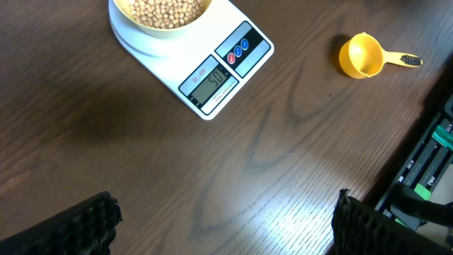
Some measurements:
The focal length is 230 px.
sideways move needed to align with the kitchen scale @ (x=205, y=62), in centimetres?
3 left

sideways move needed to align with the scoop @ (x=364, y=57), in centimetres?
21 right

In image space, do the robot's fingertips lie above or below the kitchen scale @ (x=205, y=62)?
below

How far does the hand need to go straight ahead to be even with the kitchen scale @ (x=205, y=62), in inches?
10

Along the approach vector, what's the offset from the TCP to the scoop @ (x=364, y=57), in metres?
0.30

